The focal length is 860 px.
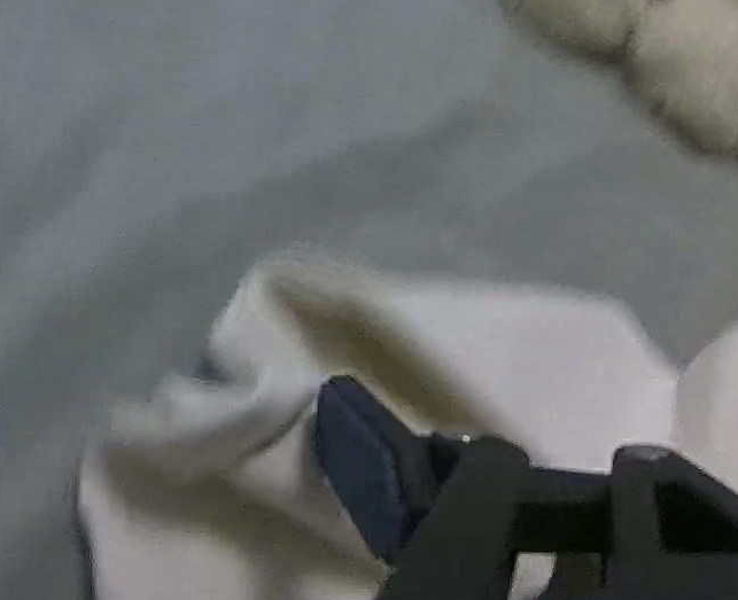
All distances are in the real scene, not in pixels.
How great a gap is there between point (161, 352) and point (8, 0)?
17.1 centimetres

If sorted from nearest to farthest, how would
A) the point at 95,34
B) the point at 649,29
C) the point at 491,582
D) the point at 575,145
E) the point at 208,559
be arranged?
the point at 491,582 < the point at 208,559 < the point at 95,34 < the point at 575,145 < the point at 649,29

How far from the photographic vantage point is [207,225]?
23.2cm

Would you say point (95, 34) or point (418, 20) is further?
point (418, 20)

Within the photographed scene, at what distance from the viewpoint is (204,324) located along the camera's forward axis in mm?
209

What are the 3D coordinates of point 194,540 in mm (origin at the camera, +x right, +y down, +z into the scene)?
(-32, 47, 158)

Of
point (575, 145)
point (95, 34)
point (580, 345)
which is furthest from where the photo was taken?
point (575, 145)

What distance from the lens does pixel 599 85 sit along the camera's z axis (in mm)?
371

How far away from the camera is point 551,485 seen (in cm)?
9.8

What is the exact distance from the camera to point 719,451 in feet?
0.683

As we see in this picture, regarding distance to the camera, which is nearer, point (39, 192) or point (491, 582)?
point (491, 582)

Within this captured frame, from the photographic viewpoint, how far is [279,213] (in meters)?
0.244

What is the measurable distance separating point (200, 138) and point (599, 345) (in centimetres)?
13.4

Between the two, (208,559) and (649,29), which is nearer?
(208,559)

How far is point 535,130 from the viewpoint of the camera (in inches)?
12.70

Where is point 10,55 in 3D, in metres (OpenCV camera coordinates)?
(-0.118, -0.081, 0.259)

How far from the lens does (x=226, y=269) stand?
0.732 ft

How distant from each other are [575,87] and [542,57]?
0.022 meters

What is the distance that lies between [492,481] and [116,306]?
134 mm

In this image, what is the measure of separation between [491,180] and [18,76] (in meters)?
0.163

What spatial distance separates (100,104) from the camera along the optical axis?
0.835ft

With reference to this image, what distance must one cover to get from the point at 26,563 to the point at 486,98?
9.71 inches

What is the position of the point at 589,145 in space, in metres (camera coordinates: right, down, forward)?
(0.089, -0.058, 0.328)
